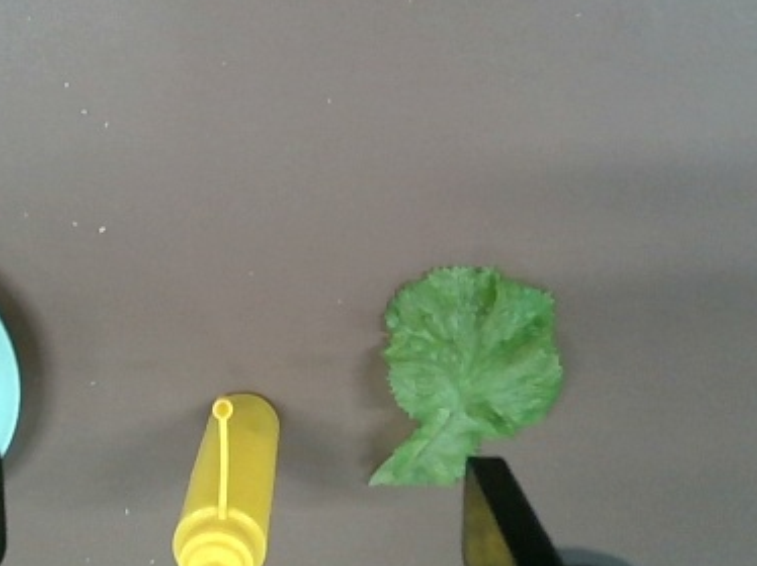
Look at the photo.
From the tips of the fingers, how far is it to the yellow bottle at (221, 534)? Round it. The gap from the gripper tips to the yellow bottle at (221, 534) is around 25 centimetres.
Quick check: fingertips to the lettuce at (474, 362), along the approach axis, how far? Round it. The forward offset of the lettuce at (474, 362) from the gripper's fingertips along the gripper's pointing direction is 33 centimetres.
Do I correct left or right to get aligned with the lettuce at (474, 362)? Relative to the gripper, the lettuce at (474, 362) is on the right.
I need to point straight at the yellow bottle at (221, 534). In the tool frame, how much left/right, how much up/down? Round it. The in-plane displacement from the gripper axis to the yellow bottle at (221, 534) amounts to 2 centimetres to the left and 13 centimetres down.
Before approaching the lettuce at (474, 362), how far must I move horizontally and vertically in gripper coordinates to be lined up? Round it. The in-plane displacement from the gripper axis to the lettuce at (474, 362) amounts to 13 centimetres to the right and 9 centimetres down.
